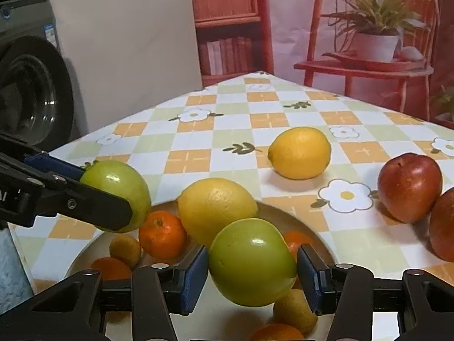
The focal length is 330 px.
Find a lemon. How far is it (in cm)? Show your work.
Pixel: (300, 155)
Opposite edges: (267, 153), (331, 153)
Apparent span = 331 - 267 = 64 px
True span ≈ 6.4 cm
Depth = focal length * true span / apparent span = 330 * 6.4 / 64 = 33.0 cm
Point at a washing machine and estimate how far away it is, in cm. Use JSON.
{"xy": [2, 72], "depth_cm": 75.1}
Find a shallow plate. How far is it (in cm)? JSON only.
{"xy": [215, 320], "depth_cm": 20.0}
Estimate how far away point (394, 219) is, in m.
0.282
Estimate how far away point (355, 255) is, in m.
0.248
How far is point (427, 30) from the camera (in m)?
0.826
